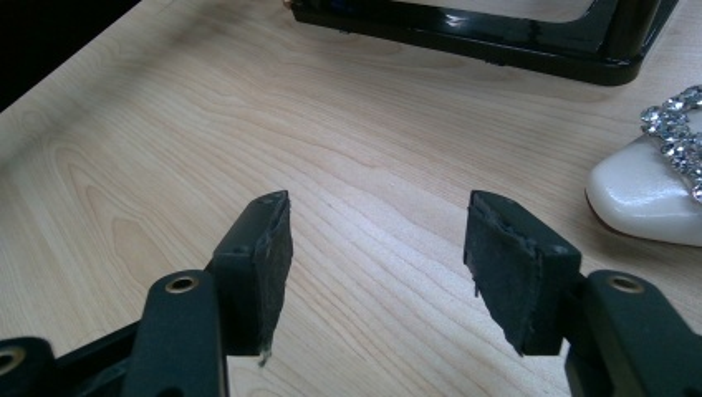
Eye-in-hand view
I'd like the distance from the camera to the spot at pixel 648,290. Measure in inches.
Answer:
2.6 inches, roughly.
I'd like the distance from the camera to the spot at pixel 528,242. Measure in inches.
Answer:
2.9 inches, roughly.
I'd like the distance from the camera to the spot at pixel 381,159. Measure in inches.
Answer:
8.4 inches, roughly.
